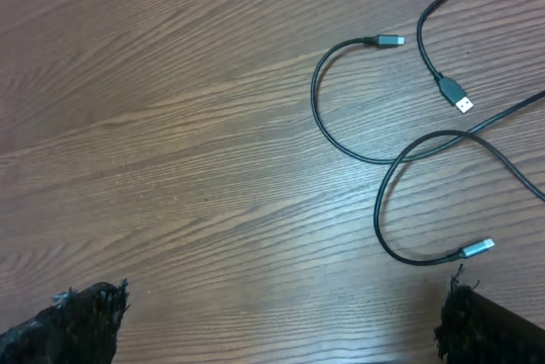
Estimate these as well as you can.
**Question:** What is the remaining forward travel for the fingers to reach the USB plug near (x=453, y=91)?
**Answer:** about 26.3 cm

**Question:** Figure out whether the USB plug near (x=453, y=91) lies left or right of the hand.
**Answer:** right

